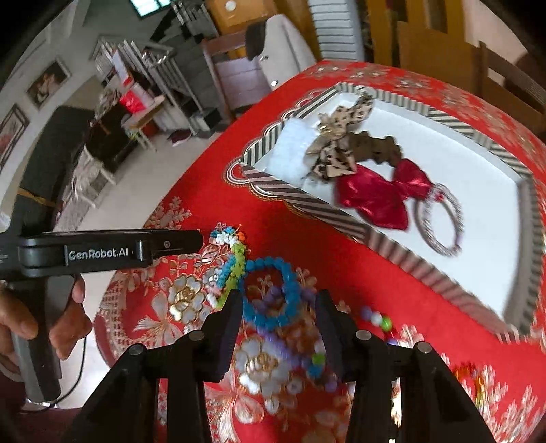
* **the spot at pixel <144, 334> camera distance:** 7.4 inches
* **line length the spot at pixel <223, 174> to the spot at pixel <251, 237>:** 4.4 inches
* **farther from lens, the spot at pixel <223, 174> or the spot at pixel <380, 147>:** the spot at pixel <223, 174>
